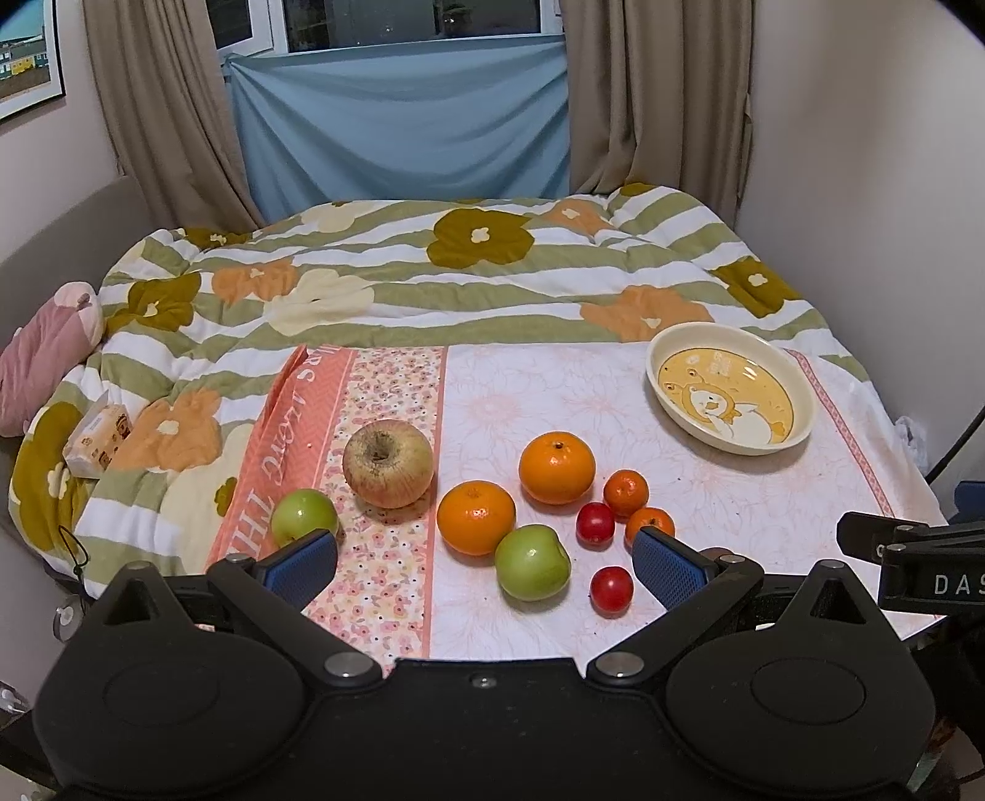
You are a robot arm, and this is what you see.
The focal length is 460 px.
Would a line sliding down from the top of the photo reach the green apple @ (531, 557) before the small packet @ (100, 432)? No
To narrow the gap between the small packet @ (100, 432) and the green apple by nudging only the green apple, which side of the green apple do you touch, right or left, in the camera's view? Right
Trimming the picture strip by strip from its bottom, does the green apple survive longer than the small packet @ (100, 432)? No
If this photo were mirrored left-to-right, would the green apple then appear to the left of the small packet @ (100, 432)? Yes
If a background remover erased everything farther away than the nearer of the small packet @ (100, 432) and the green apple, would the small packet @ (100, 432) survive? No
